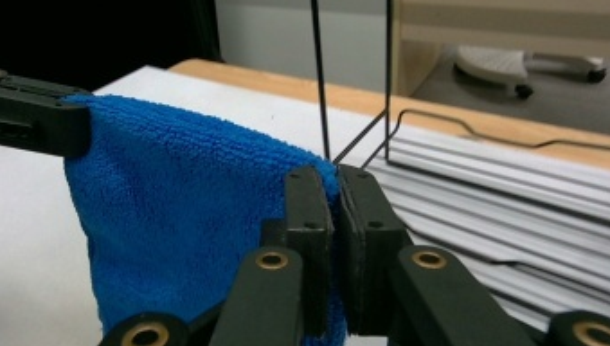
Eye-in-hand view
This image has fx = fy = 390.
Query: Tell me the distance from the viewpoint to the spot at pixel (150,300). Report lengths in inches. Format: JSON
Result: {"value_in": 6.8}
Query: Tell me the distance from the viewpoint to the spot at pixel (470,9). Report lengths in inches. Format: JSON
Result: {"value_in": 51.8}
Query: Tell me the distance from the viewpoint to the spot at pixel (420,200). Report lengths in inches. Format: JSON
Result: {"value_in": 13.9}
Query: Tell me the distance from the viewpoint to the spot at pixel (538,31). Report lengths in inches. Format: JSON
Result: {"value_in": 48.9}
Query: Tell me the distance from the viewpoint to the spot at pixel (274,278). Report lengths in inches. Format: JSON
Result: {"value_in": 2.5}
Query: Tell me the distance from the viewpoint to the spot at pixel (168,136). Report lengths in inches. Format: JSON
Result: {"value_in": 5.4}
Query: how far away is the spot at pixel (531,85) from the camera in this shot
Report lengths in inches. Format: JSON
Result: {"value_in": 68.2}
Query: distance the spot at pixel (531,85) and the spot at pixel (168,136)
Report lengths in inches. Format: JSON
Result: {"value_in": 76.3}
